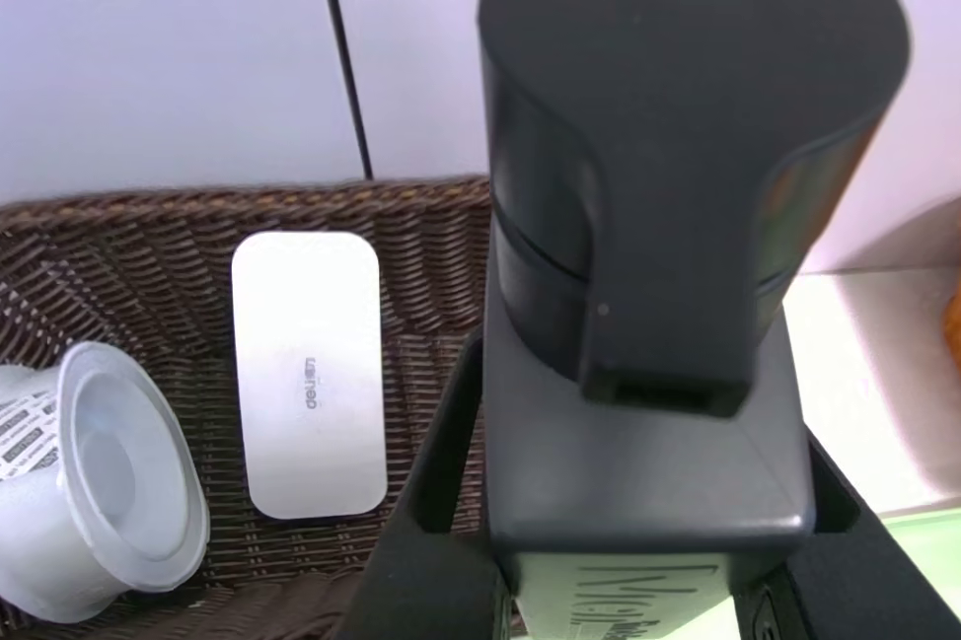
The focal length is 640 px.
real length of the flat white case @ (310,375)? Give it in m. 0.131 metres
Which of the flat white case @ (310,375) or the white round ribbed container @ (69,484) is the shorter distance from the camera? the white round ribbed container
I'm curious how wide the flat white case @ (310,375) is. Give it in m. 0.061 metres
